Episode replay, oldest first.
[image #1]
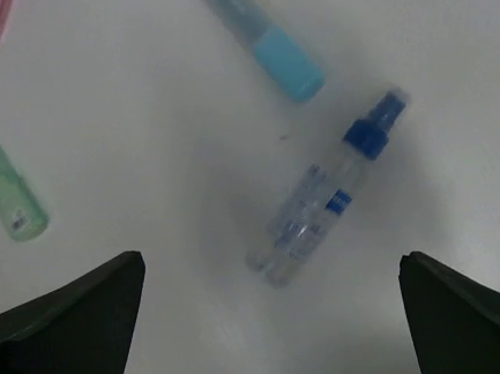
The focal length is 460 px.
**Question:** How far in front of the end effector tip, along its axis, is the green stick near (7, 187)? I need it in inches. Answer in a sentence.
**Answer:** The approach depth from the fingertips to the green stick near (7, 187) is about 5.4 inches.

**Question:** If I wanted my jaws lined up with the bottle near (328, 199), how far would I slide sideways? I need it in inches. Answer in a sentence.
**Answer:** The TCP must translate sideways to align with the bottle near (328, 199), by 1.4 inches to the right.

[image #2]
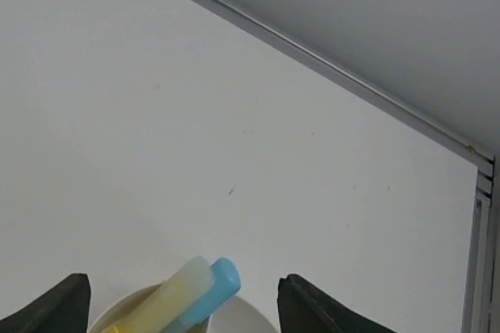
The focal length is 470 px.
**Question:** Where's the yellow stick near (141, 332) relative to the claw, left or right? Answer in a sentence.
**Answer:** To bring the tool in line with the yellow stick near (141, 332), nudge it left.

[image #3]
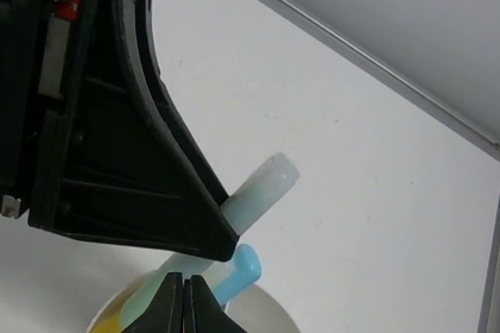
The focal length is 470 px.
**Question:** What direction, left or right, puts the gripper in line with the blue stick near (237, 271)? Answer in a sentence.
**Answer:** For alignment with the blue stick near (237, 271), the direction of travel is right.

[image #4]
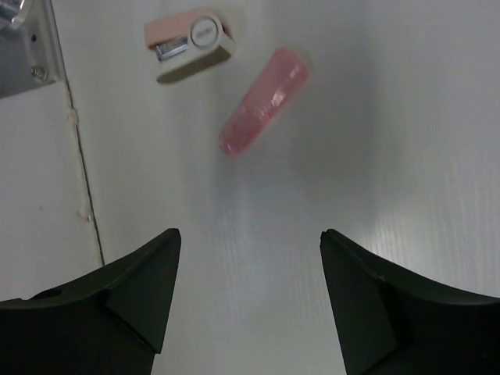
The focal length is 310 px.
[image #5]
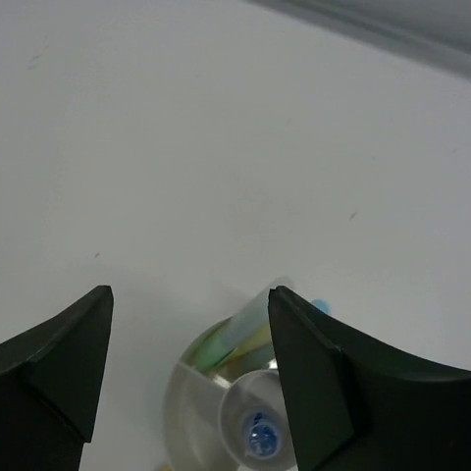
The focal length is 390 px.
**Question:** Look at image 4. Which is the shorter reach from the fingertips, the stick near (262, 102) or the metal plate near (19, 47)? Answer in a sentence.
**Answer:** If you compare the stick near (262, 102) and the metal plate near (19, 47), the one nearest the gripper jaws is the stick.

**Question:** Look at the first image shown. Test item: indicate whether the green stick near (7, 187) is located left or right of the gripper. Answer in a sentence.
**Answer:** Compared with the jaws, the green stick near (7, 187) is off to the left.

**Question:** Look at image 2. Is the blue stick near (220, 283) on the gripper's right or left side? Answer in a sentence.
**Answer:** To bring the tool in line with the blue stick near (220, 283), nudge it right.

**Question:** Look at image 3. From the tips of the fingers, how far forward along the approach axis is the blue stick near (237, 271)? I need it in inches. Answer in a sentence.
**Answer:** Projected onto the approach axis, the distance from the fingertips to the blue stick near (237, 271) comes to 2.6 inches.

